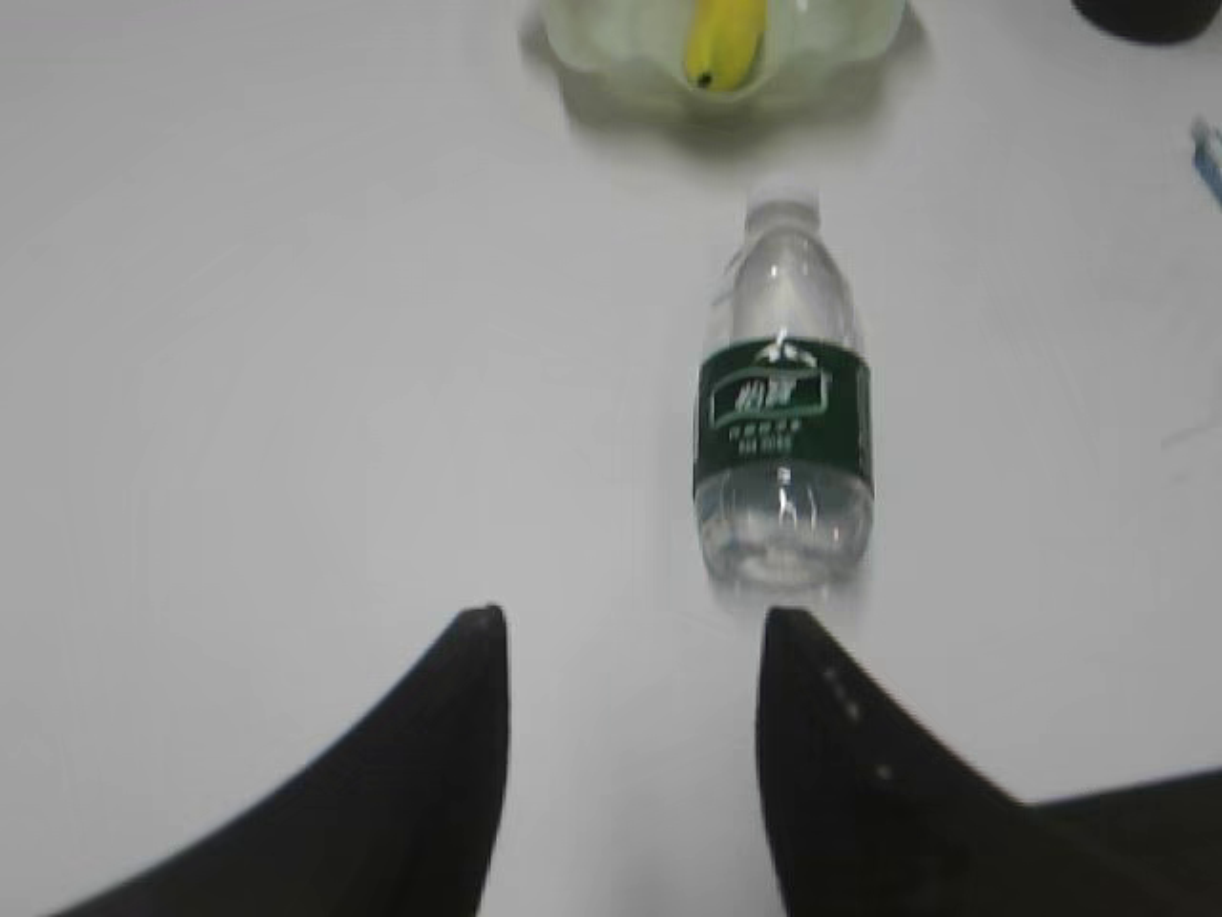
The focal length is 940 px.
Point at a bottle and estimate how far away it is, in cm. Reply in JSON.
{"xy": [783, 478], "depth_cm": 32.5}
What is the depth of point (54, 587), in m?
0.360
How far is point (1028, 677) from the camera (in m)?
0.339
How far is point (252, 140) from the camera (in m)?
0.476
